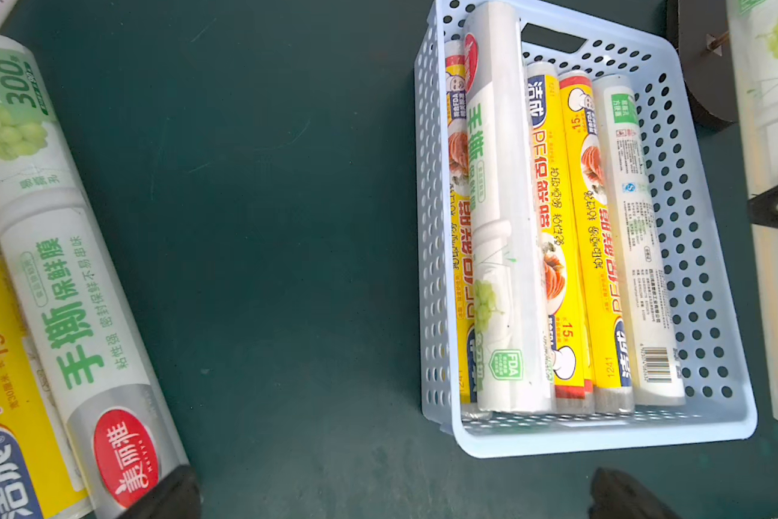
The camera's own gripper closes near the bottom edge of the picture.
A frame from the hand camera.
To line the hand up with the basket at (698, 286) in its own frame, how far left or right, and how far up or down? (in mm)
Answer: Right: 255 millimetres; down: 82 millimetres.
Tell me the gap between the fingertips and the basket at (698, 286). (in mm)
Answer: 361 millimetres.
